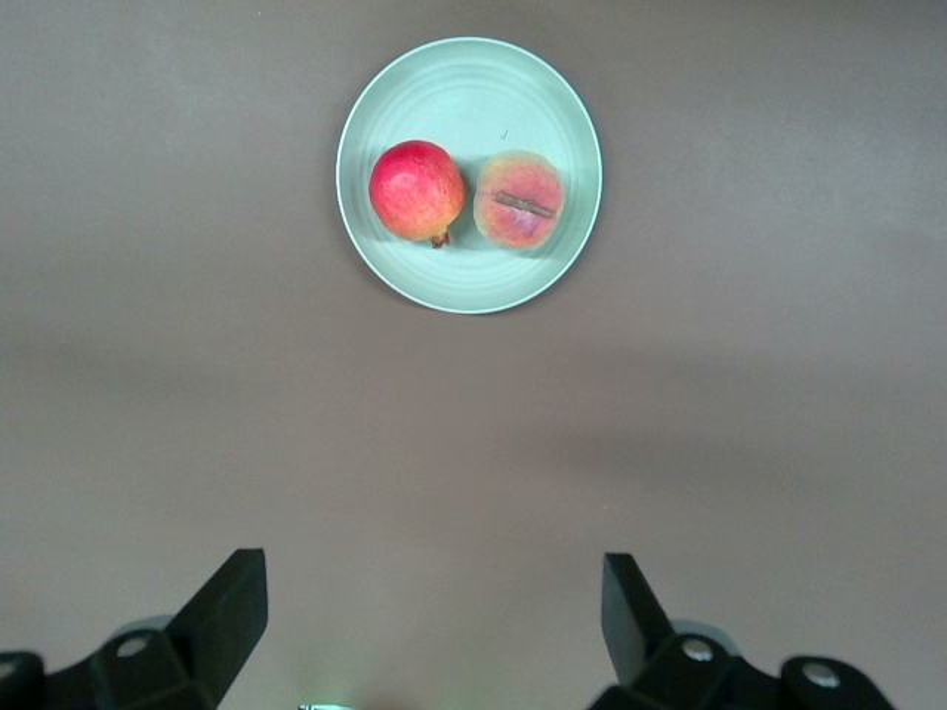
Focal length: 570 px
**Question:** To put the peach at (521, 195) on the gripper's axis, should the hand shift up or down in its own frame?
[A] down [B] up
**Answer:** B

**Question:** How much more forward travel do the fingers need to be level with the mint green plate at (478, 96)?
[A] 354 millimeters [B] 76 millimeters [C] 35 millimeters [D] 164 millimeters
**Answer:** A

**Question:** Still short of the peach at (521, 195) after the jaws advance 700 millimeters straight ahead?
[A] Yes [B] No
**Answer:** B

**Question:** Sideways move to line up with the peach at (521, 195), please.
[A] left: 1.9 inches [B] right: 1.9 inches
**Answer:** B

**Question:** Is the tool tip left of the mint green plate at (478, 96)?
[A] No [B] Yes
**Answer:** B

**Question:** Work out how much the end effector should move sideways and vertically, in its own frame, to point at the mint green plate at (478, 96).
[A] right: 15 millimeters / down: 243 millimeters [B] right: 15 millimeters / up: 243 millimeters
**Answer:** B

